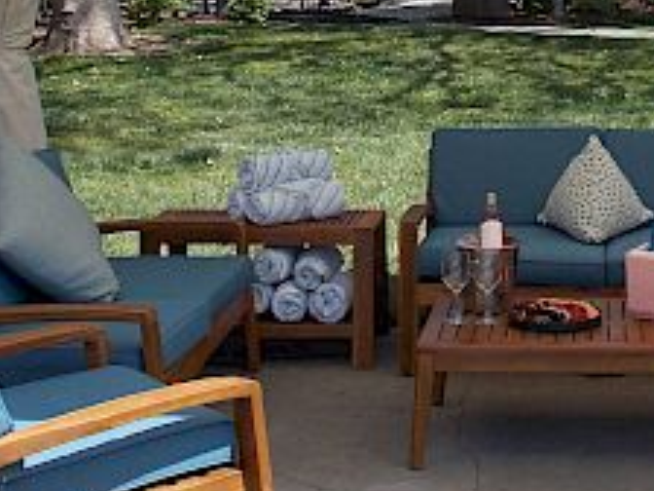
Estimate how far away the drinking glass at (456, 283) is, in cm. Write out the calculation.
Edge pixels: (459, 241), (455, 325)
Physical size ≈ 29.8 cm
Size in pixels = √((459 − 455)² + (325 − 241)²) = 84 px
Focal length ≈ 1640 px
Depth = focal length × physical size / size in pixels = 1640 × 29.8 / 84 = 581.8 cm
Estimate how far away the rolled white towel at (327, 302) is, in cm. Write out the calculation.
Edge pixels: (335, 275), (335, 324)
Physical size ≈ 20.6 cm
Size in pixels = 324 − 275 = 49 px
Depth = focal length × physical size / size in pixels = 1640 × 20.6 / 49 = 689.5 cm
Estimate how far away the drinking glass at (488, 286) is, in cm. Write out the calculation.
Edge pixels: (487, 248), (487, 324)
Physical size ≈ 27.0 cm
Size in pixels = 324 − 248 = 76 px
Depth = focal length × physical size / size in pixels = 1640 × 27.0 / 76 = 582.6 cm
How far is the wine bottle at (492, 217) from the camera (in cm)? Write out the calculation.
Edge pixels: (491, 191), (491, 250)
Physical size ≈ 21.1 cm
Size in pixels = 250 − 191 = 59 px
Depth = focal length × physical size / size in pixels = 1640 × 21.1 / 59 = 586.5 cm
